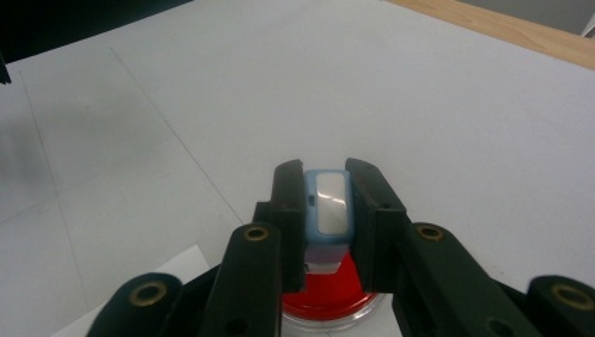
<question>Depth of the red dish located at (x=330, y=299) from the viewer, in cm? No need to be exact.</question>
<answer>14</answer>
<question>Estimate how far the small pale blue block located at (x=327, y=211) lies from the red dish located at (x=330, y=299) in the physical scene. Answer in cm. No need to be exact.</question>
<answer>7</answer>
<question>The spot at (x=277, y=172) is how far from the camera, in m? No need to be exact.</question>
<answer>0.10</answer>
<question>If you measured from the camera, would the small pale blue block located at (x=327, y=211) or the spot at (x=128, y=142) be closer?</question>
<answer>small pale blue block located at (x=327, y=211)</answer>
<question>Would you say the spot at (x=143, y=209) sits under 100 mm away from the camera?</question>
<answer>no</answer>
